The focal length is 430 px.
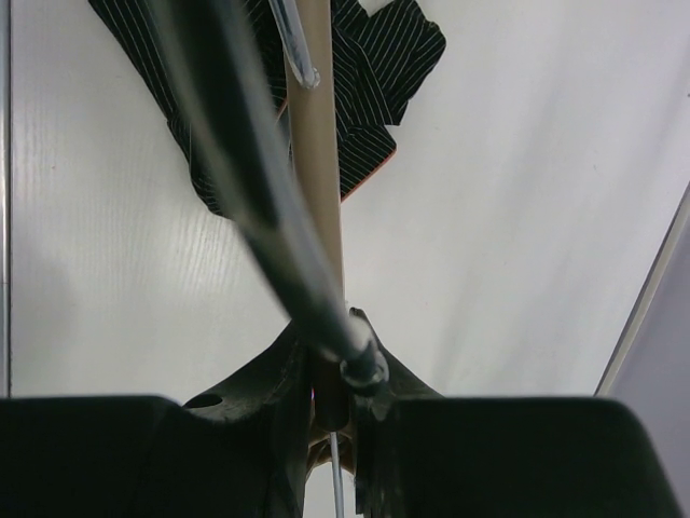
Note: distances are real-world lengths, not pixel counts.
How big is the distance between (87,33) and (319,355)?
0.776 feet

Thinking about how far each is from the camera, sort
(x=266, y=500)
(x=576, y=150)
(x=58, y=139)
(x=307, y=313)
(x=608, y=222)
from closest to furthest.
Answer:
1. (x=266, y=500)
2. (x=307, y=313)
3. (x=58, y=139)
4. (x=576, y=150)
5. (x=608, y=222)

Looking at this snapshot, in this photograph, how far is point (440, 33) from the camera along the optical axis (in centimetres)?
29.0

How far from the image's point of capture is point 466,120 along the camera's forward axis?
0.36 m

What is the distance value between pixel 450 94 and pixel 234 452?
0.35 metres

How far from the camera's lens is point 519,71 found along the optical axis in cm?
36.7

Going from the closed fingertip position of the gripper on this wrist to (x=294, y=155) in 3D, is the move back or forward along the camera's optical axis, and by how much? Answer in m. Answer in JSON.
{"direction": "back", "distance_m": 0.049}

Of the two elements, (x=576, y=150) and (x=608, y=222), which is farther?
(x=608, y=222)

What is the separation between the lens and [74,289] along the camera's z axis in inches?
10.91

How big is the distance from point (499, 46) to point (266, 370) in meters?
0.36

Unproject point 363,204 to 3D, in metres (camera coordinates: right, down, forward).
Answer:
(0.013, -0.047, 0.348)

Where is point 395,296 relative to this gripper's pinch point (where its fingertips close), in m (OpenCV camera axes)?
(0.050, 0.012, 0.247)

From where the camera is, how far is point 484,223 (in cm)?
41.2

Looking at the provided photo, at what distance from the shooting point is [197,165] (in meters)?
0.26

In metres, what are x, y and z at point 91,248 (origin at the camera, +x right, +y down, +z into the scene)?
(-0.165, -0.009, 0.273)

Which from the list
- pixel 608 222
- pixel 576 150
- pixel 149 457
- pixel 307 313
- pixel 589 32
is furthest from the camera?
pixel 608 222

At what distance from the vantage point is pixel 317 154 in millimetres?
101

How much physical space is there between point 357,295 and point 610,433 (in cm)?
34.5

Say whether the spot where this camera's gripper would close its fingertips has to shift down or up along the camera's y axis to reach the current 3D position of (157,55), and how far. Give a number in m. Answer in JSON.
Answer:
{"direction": "up", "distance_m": 0.138}

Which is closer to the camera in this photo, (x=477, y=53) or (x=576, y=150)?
(x=477, y=53)

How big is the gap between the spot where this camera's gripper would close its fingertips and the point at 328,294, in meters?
0.04

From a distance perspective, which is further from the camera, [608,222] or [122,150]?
[608,222]

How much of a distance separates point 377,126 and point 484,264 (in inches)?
7.91

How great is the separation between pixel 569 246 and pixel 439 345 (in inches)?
7.56

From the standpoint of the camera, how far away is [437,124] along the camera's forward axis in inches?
13.80

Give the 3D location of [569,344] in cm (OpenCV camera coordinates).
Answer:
(29.1, 10.8, 55.4)

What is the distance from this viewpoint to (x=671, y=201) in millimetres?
539
